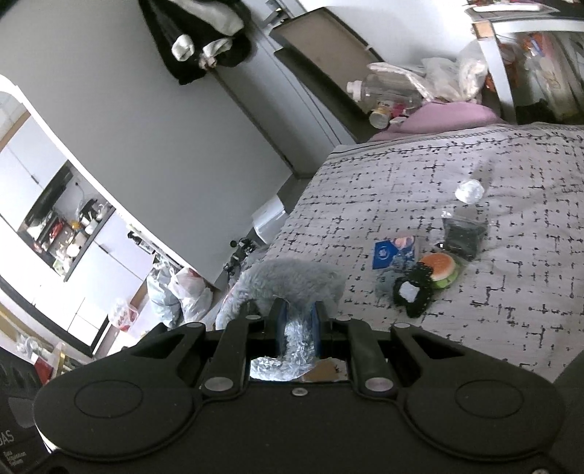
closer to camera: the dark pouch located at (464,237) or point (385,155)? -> The closer one is the dark pouch located at (464,237).
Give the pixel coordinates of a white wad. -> (469,190)
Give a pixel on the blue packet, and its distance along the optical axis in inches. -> (392,252), 15.8 inches
